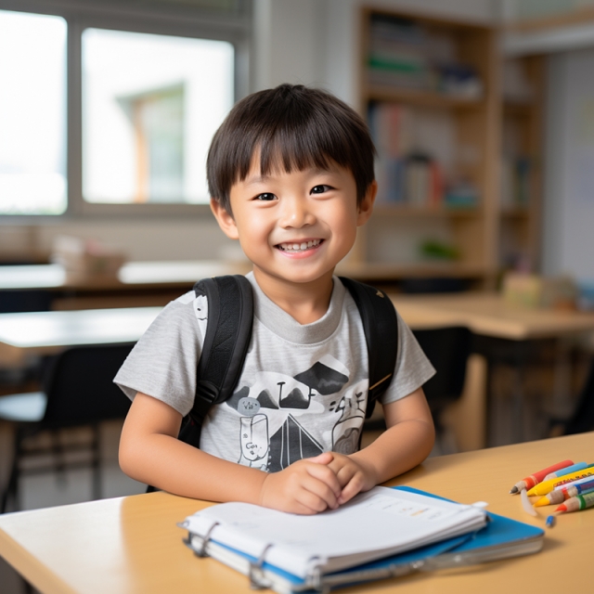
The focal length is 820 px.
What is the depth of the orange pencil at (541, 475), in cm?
92.3
